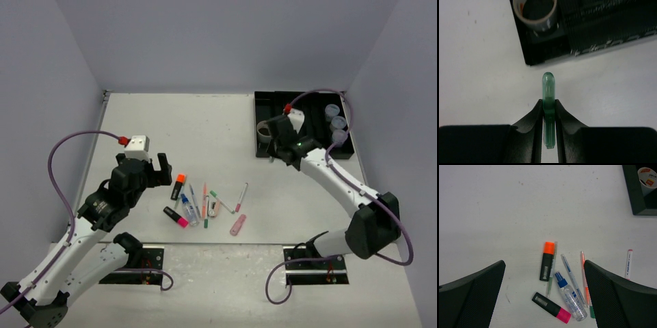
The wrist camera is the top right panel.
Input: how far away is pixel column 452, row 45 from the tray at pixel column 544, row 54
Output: 23.5 centimeters.
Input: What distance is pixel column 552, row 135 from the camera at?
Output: 13.3 centimeters.
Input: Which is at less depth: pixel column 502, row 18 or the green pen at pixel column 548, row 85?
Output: The green pen at pixel column 548, row 85.
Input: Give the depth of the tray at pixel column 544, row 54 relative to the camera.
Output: 28.6 centimeters.
